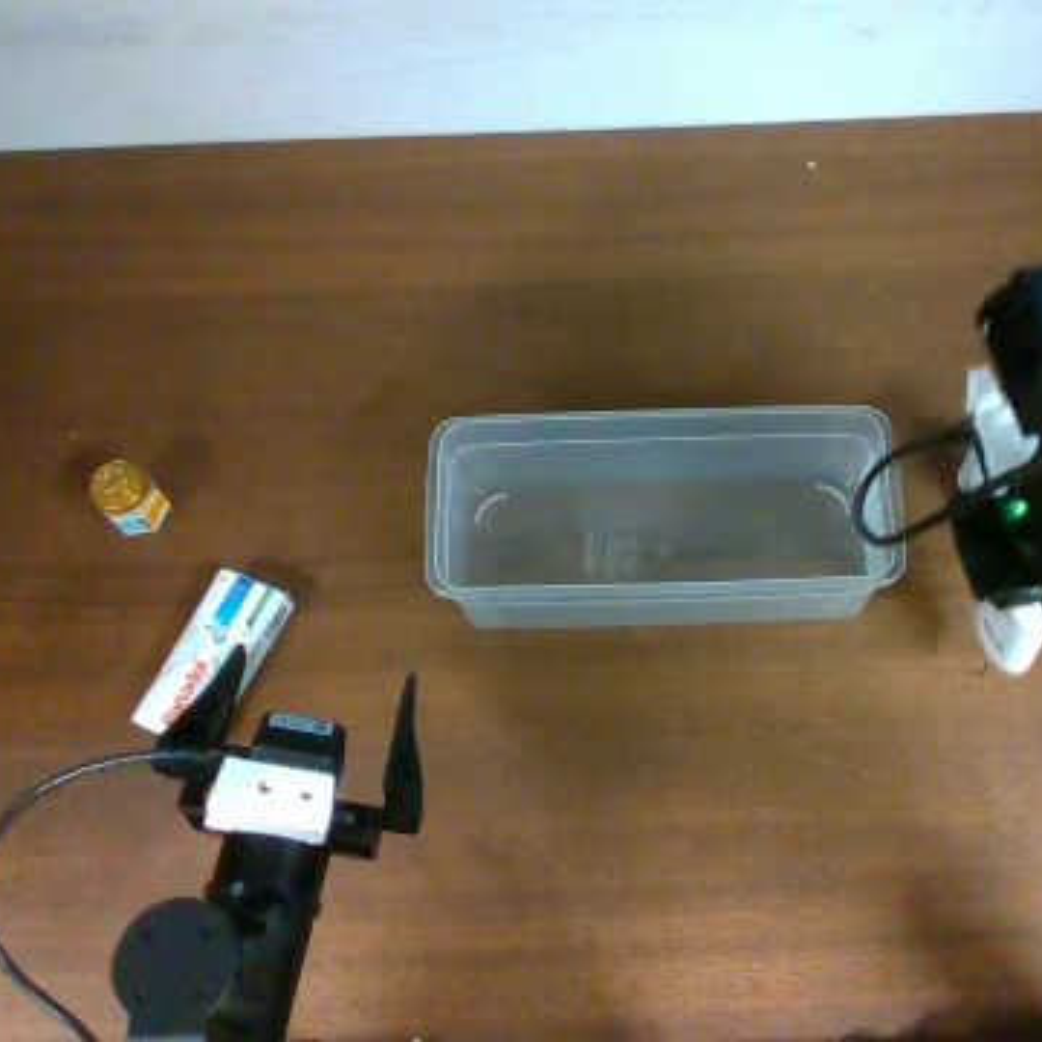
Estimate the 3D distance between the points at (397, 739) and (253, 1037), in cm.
16.4
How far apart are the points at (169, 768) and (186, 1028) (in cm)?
16.0
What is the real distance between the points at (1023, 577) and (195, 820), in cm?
46.5
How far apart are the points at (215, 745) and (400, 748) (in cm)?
11.4
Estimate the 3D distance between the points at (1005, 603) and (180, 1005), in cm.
45.8
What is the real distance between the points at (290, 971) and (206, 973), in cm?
9.0
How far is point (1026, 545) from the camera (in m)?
0.703
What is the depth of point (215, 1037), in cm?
58.9
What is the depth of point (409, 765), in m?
0.716
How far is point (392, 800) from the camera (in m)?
0.723
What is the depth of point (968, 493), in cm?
73.7
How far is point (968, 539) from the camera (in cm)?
72.6
